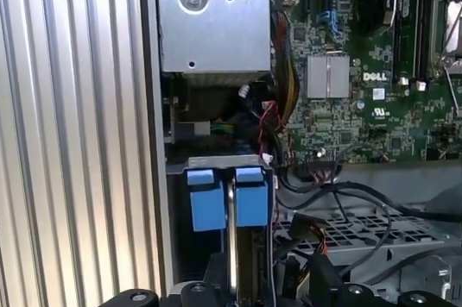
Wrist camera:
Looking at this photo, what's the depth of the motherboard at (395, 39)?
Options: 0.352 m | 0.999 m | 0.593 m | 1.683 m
0.352 m

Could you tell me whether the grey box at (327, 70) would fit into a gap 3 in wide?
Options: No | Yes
Yes

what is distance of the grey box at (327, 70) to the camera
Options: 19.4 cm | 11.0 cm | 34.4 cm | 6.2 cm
34.4 cm

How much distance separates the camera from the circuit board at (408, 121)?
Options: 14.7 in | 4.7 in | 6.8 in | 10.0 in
14.7 in

